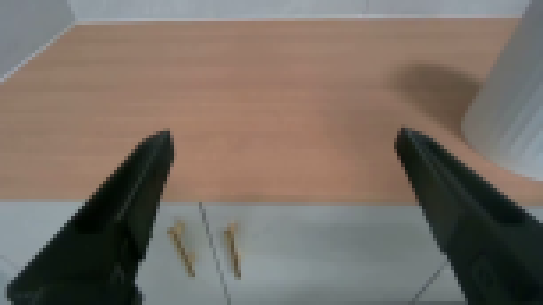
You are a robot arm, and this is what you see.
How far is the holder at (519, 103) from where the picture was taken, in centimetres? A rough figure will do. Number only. 36
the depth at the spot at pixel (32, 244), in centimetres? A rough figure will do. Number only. 46
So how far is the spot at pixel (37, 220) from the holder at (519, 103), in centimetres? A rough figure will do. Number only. 64
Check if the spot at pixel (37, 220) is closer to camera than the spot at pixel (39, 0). Yep.
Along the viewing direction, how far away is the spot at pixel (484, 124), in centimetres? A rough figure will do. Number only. 41
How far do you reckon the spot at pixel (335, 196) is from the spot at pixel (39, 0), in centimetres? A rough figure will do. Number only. 79
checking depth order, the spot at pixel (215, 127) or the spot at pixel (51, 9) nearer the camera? spot at pixel (215, 127)
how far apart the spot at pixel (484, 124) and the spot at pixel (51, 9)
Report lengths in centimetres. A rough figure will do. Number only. 92
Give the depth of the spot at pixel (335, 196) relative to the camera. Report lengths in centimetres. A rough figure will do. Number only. 37
